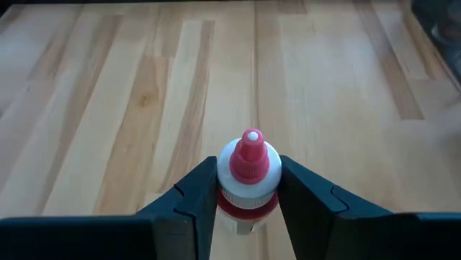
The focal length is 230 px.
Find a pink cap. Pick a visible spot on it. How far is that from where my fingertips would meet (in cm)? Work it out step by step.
Where the fingertips would meet: at (252, 169), depth ~ 10.9 cm
Pink cap: at (248, 162), depth ~ 8.7 cm
Ahead = object depth - fingertip depth = 8.7 - 10.9 = -2.2 cm
Right of the fingertips ~ -0.3 cm
Down from the fingertips ~ -0.6 cm
Straight-line distance = sqrt(ahead**2 + right**2 + down**2) = sqrt((-2.2)**2 + (-0.3)**2 + (-0.6)**2) = 2.3 cm
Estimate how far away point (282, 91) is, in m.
0.252
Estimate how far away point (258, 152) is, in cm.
8.6
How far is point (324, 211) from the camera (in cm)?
6.6
